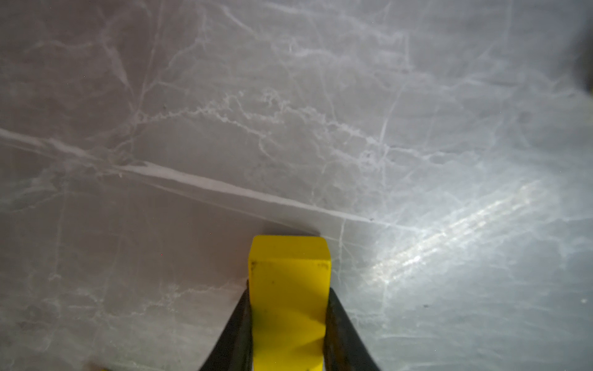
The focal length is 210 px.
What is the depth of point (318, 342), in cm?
8.4
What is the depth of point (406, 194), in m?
0.08
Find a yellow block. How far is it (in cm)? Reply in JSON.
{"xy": [289, 260], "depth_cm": 7.7}
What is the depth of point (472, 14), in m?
0.06
